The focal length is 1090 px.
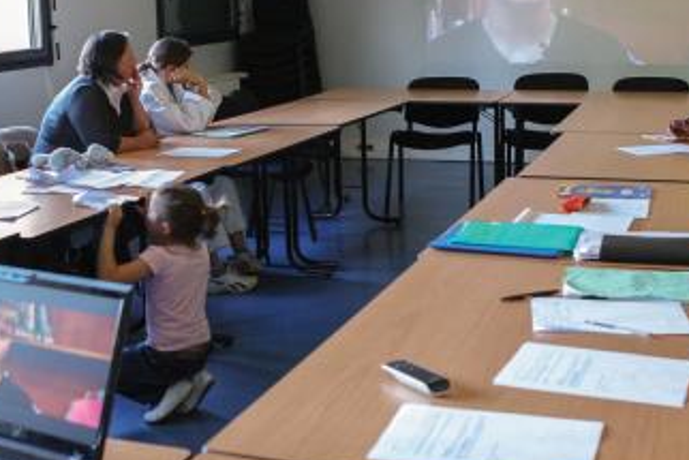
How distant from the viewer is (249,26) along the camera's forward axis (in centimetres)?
908

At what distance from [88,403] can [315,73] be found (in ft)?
25.5

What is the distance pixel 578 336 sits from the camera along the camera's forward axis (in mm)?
2094

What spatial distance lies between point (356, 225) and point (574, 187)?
293cm

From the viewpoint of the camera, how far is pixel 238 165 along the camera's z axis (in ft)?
15.2

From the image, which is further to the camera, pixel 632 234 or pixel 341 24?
pixel 341 24

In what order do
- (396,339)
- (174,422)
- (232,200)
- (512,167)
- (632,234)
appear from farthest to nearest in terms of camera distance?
1. (512,167)
2. (232,200)
3. (174,422)
4. (632,234)
5. (396,339)

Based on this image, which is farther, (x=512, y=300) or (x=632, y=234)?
(x=632, y=234)

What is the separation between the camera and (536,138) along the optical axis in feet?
22.4

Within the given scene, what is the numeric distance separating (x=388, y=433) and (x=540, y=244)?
1.19 meters

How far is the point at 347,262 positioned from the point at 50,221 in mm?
2487

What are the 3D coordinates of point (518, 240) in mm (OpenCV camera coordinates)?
(445, 25, 2804)

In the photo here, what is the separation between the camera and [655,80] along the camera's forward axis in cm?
716

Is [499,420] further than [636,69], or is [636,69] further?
[636,69]

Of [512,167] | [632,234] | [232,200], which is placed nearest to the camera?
[632,234]

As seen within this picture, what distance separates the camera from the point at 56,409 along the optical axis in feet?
4.84

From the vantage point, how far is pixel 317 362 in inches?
77.6

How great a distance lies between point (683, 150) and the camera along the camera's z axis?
456 cm

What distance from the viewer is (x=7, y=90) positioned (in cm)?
617

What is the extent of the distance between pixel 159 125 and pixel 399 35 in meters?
4.06

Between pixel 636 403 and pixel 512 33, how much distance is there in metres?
7.19

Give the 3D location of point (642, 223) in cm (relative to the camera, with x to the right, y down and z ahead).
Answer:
(85, -2, 315)

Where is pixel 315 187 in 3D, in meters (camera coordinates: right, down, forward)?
(-0.21, -0.31, 7.69)
